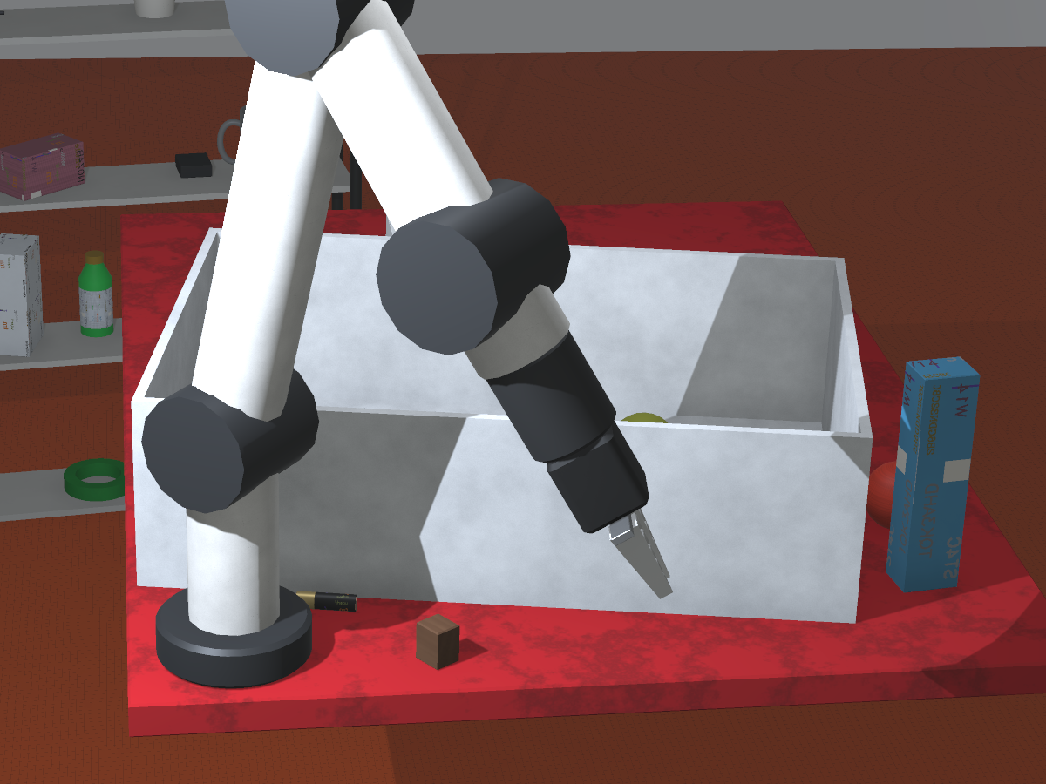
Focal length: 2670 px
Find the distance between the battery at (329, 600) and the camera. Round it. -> 2.2 metres
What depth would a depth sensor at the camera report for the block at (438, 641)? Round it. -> 2.1 metres
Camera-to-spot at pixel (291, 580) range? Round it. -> 2.2 metres
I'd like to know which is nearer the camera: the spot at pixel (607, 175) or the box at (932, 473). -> the box at (932, 473)
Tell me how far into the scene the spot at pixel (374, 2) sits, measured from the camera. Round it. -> 1.8 metres
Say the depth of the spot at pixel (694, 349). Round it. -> 2.5 metres
